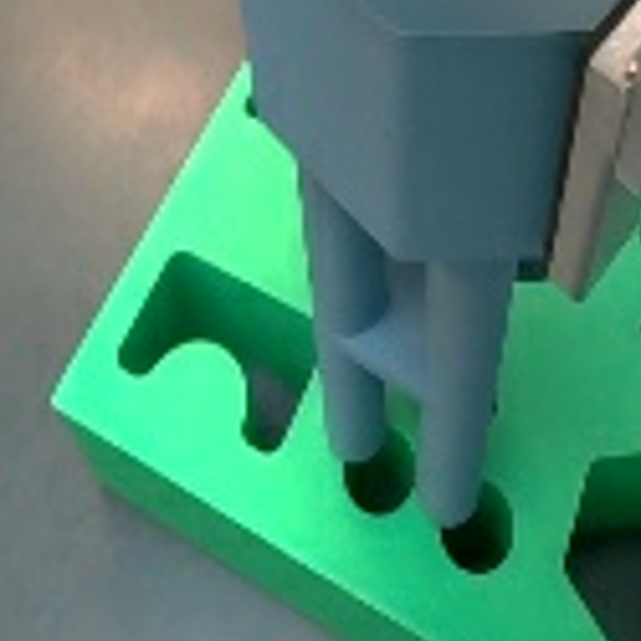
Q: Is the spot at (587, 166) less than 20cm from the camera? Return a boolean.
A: true
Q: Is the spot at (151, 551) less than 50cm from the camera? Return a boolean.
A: true
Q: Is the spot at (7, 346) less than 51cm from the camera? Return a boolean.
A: true
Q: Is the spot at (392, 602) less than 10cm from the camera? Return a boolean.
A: false
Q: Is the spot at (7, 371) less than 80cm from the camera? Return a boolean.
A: true
